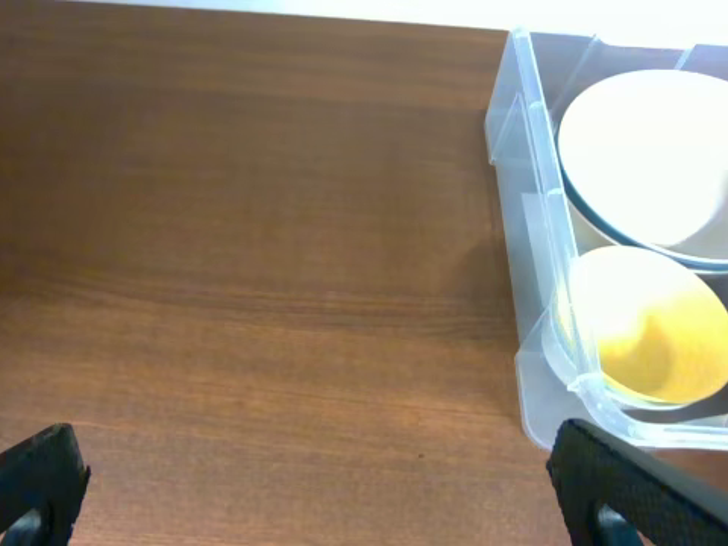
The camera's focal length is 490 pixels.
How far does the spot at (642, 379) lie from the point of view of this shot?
It's about 38.5 centimeters away.

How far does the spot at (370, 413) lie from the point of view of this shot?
It's about 38.0 centimeters away.

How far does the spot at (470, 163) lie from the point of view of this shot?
It's about 51.6 centimeters away.

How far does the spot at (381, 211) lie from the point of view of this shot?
It's about 47.6 centimeters away.

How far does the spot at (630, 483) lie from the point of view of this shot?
It's about 7.7 centimeters away.

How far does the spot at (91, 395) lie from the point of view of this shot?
It's about 36.5 centimeters away.

